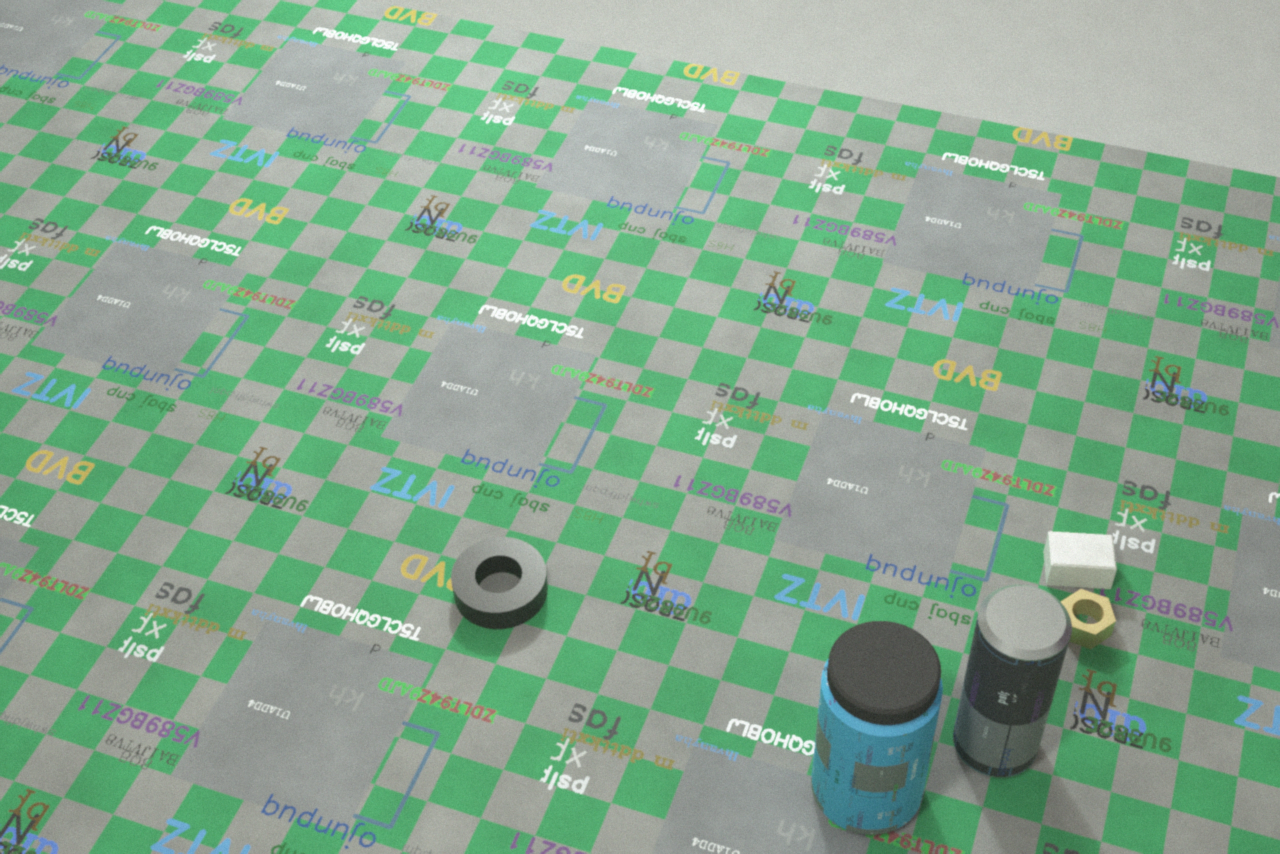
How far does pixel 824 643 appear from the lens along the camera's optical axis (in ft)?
3.674

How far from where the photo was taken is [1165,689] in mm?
1090

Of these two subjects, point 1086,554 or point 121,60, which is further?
point 121,60

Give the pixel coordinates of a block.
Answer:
(1079, 560)

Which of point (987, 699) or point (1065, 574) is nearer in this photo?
point (987, 699)

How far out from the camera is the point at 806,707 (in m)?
1.087

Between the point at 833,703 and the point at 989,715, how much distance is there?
112 mm

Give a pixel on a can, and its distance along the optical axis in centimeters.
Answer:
(1010,679), 96.8 centimeters

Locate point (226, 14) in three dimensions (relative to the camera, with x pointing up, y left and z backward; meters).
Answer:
(0.397, 0.398, -1.631)

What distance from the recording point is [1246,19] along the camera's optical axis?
9.247ft

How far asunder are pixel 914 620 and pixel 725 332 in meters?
0.301

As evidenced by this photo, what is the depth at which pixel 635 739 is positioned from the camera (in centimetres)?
107.3

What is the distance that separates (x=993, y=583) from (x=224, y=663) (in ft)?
1.697

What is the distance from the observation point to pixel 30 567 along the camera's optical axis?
1177mm

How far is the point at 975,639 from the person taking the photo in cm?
98.0

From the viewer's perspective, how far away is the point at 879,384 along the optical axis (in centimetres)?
127.9

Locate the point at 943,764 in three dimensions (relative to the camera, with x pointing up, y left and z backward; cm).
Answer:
(-21.0, -18.9, -105.6)

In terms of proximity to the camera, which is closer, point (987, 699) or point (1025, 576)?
point (987, 699)

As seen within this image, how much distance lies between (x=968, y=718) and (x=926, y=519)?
0.201 meters
